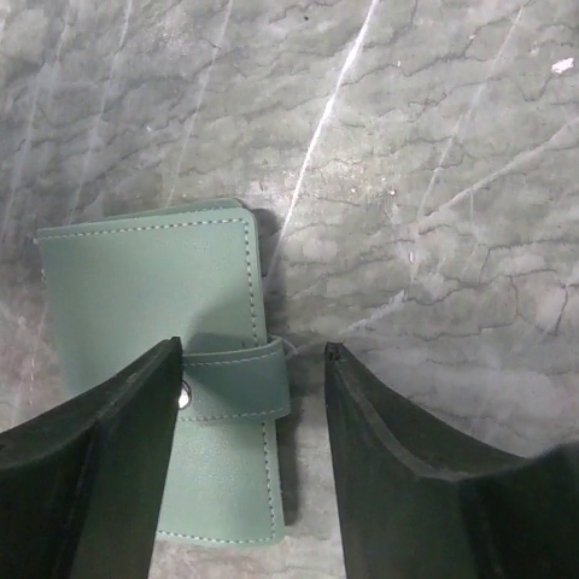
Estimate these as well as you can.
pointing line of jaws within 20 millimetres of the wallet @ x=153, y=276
Nope.
